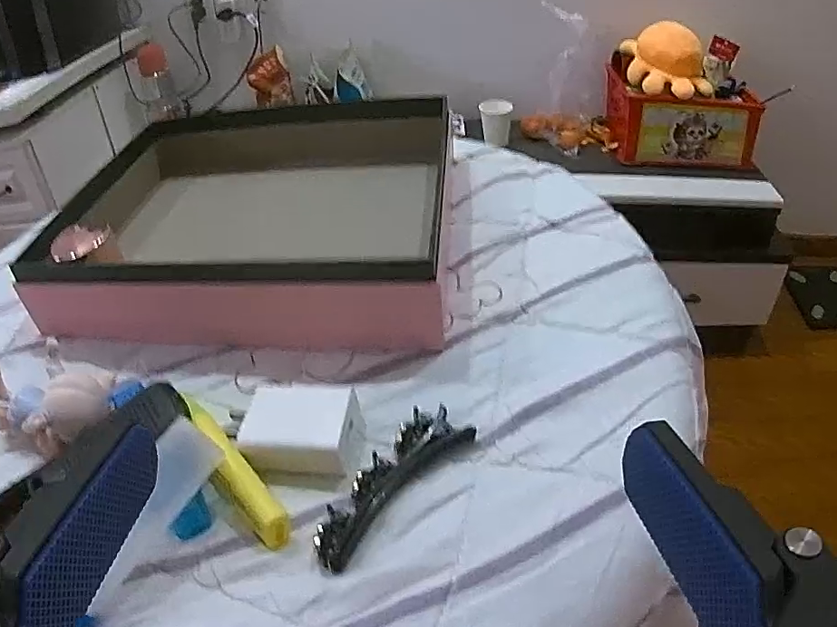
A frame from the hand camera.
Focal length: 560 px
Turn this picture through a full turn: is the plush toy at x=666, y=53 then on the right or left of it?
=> Right.
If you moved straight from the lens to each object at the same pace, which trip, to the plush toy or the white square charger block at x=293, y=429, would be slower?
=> The plush toy.
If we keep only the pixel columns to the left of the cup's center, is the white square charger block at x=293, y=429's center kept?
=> Yes.
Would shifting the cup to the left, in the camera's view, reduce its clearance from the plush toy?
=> No.
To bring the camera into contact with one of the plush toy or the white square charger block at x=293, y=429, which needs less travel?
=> The white square charger block.
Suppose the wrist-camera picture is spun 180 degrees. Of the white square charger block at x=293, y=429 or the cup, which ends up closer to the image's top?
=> The white square charger block.
